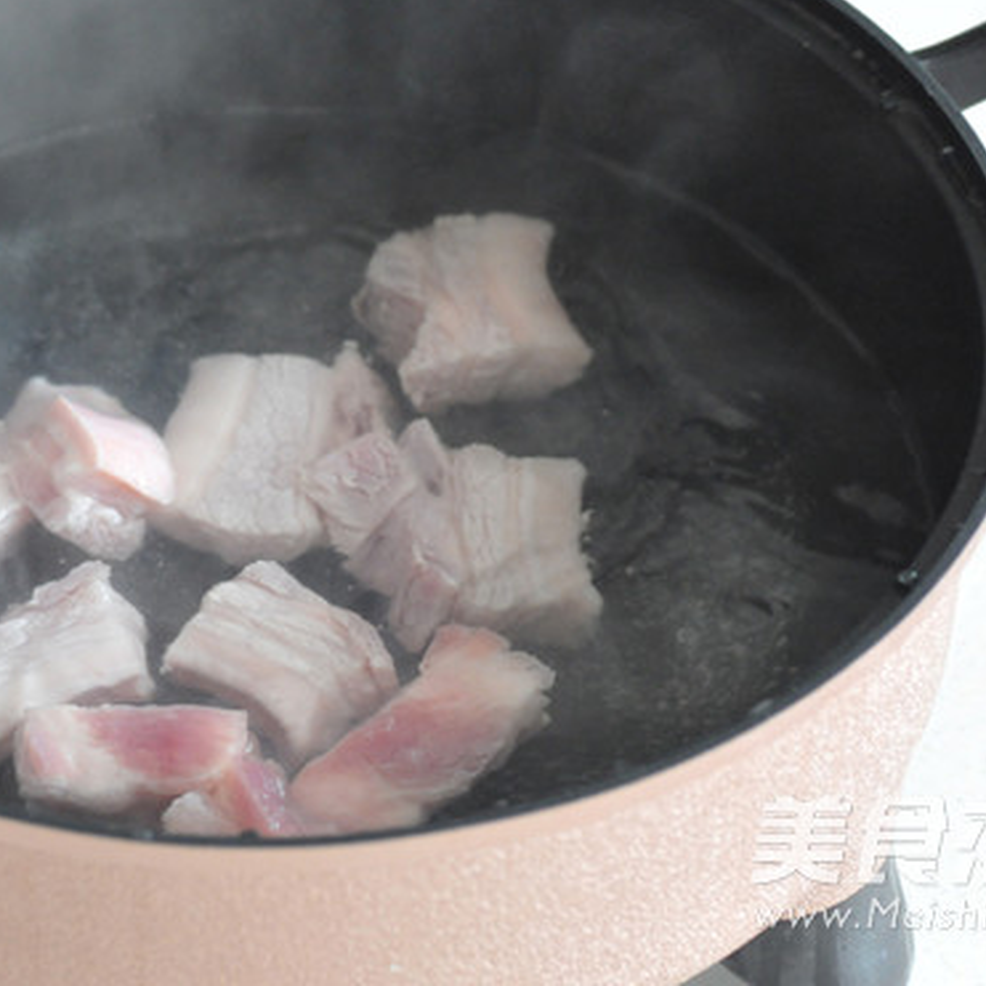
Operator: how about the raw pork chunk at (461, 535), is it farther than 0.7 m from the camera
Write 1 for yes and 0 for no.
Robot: 0
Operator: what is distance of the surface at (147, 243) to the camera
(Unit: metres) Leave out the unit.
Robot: 0.555
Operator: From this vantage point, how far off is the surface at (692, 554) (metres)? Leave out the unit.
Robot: 0.495
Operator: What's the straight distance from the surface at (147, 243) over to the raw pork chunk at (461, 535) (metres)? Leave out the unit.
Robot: 0.103
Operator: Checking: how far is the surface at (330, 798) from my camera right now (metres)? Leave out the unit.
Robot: 0.449
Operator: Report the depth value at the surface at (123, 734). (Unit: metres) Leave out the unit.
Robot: 0.450
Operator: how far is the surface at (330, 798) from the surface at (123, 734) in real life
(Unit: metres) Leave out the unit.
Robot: 0.034
